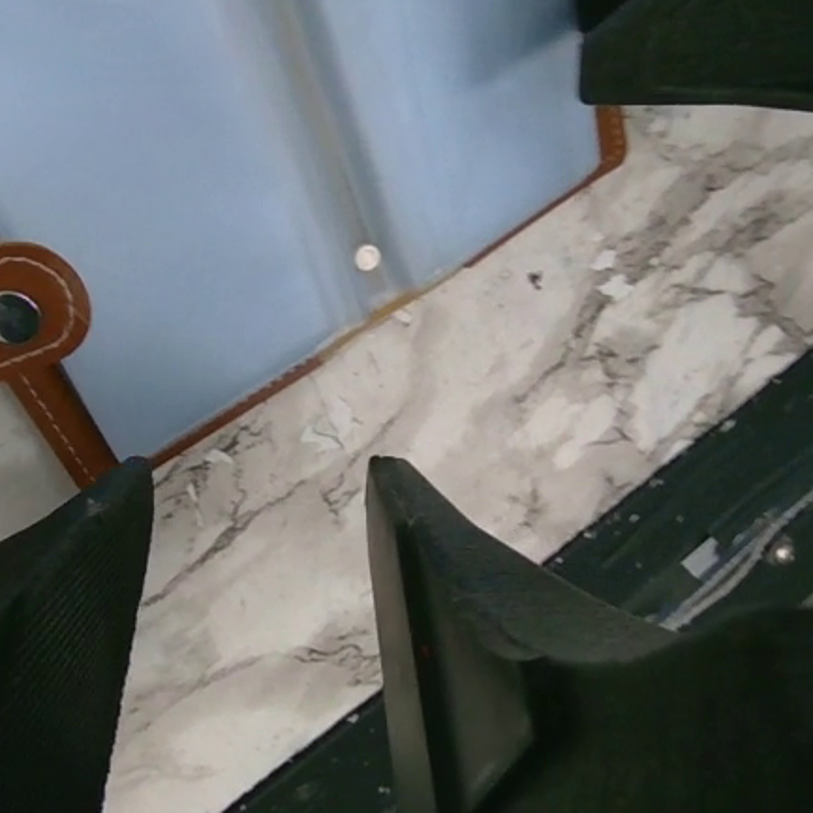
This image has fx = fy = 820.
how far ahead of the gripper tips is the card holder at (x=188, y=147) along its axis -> 0.048 m.
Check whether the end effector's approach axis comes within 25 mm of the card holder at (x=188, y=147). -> No
